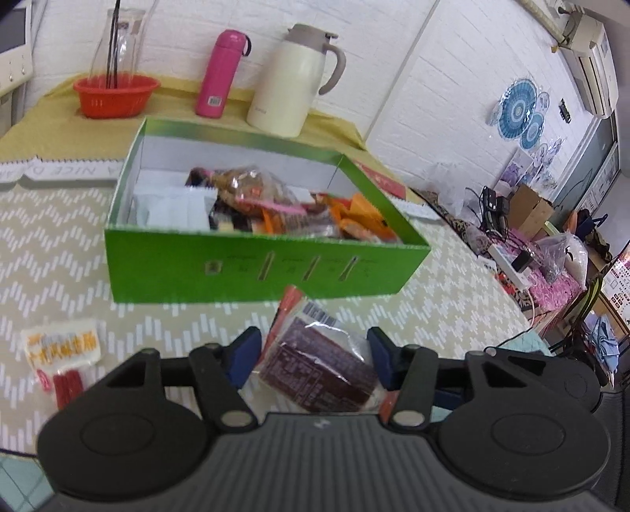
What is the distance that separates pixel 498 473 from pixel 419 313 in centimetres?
28.2

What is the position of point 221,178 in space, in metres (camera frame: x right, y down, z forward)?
(-0.100, -0.081, 0.264)

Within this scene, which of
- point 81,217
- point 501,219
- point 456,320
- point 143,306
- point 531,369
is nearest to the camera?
point 531,369

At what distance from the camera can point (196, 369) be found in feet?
0.259

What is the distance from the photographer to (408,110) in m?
0.803

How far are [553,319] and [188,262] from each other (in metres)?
1.542

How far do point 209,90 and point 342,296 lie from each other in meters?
0.511

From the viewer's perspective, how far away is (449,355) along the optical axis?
0.275m

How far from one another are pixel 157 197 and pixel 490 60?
1.127m

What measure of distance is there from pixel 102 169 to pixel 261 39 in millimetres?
480

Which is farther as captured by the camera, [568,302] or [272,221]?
[568,302]

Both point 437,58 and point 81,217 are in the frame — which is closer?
point 81,217

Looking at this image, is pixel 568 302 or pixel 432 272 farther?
pixel 568 302

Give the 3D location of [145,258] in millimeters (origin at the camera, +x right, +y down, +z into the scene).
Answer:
(-110, -2, 155)

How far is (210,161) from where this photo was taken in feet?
1.082

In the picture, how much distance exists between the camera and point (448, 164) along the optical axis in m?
1.047

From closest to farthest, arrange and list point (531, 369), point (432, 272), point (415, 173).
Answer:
point (531, 369) < point (432, 272) < point (415, 173)

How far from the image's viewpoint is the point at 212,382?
2.87 inches

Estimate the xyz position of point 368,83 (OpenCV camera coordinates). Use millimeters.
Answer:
(121, -493, 696)

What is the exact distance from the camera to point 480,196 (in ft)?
3.288

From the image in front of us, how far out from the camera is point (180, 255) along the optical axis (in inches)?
6.53

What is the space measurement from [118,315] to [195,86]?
0.577 metres

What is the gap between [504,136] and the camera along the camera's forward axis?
104.6 centimetres
